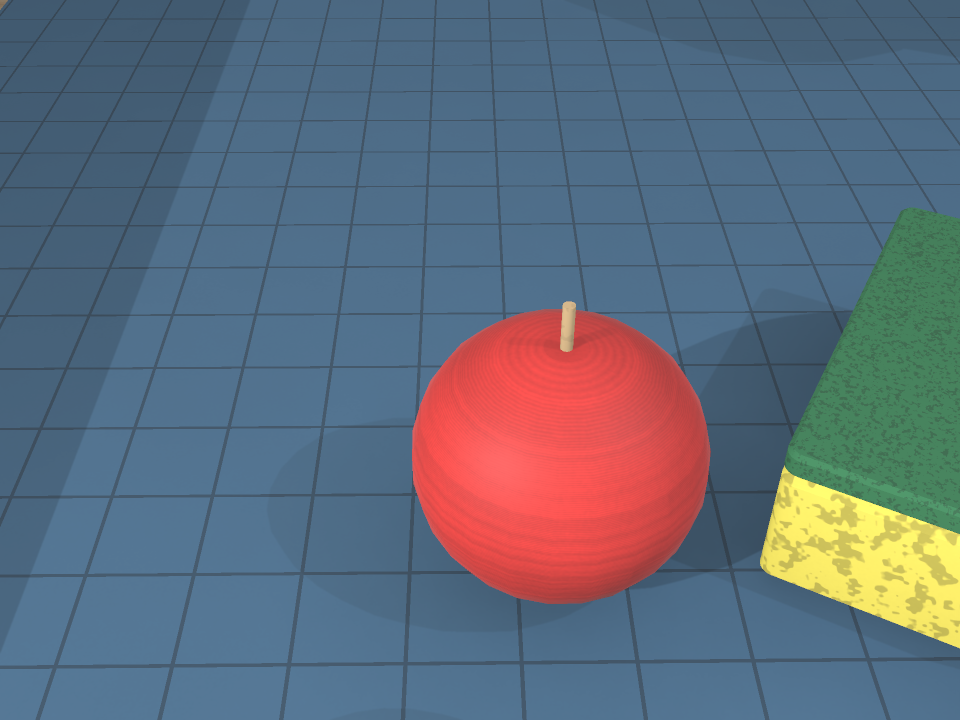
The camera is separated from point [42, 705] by 8.5 inches.
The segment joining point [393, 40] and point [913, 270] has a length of 10.4 inches.
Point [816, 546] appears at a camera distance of 9.0 inches.
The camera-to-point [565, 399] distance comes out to 8.1 inches.
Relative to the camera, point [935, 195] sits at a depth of 14.5 inches.
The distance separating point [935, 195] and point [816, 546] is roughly 7.3 inches.
